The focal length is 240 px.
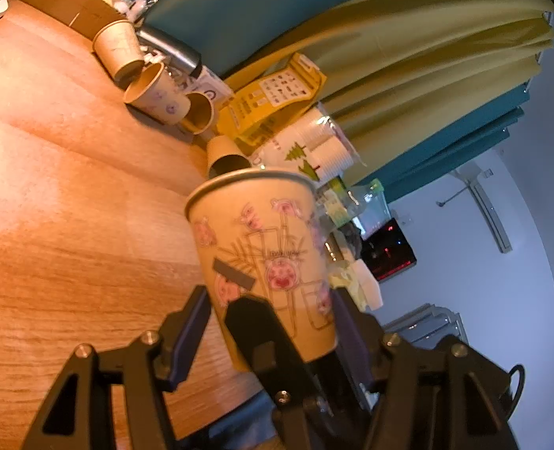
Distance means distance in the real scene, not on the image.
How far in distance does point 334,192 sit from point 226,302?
1.459 ft

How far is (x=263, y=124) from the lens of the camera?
484mm

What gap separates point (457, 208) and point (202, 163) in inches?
100.53

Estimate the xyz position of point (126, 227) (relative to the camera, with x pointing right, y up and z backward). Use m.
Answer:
(-0.132, -0.001, -0.183)

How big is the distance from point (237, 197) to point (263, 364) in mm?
66

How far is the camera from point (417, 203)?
2176 mm

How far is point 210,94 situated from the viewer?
47.5 cm

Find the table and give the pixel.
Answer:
(53,212)

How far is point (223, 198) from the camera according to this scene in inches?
3.94

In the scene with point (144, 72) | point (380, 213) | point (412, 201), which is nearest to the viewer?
point (144, 72)

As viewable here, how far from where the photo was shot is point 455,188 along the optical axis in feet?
6.65

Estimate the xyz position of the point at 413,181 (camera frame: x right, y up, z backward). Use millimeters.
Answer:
(972, 312, -1513)

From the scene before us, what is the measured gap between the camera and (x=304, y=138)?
1.503ft

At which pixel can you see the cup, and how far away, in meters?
(263, 260), 0.095 meters

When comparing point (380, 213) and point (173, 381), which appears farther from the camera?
point (380, 213)

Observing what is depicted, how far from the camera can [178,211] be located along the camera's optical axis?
263 millimetres

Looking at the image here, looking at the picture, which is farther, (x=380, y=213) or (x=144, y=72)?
(x=380, y=213)

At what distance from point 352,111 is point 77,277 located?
82.5 centimetres

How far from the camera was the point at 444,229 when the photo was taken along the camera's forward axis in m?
2.02
